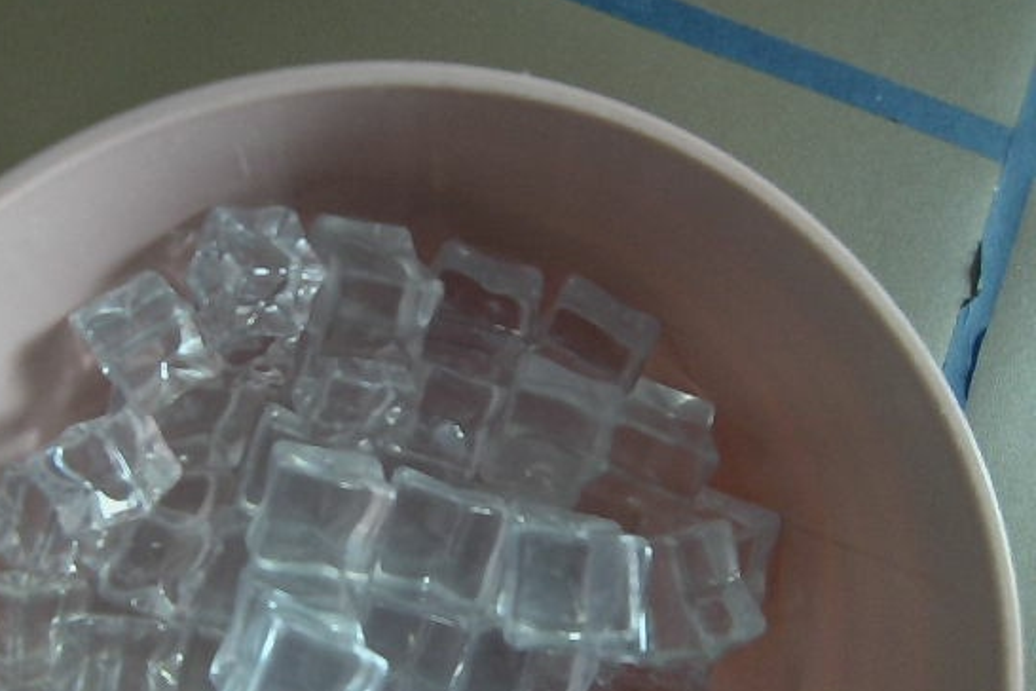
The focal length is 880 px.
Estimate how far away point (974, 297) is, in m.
0.24
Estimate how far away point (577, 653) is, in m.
0.17
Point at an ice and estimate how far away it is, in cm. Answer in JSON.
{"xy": [139, 333], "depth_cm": 16.6}
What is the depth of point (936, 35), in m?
0.24
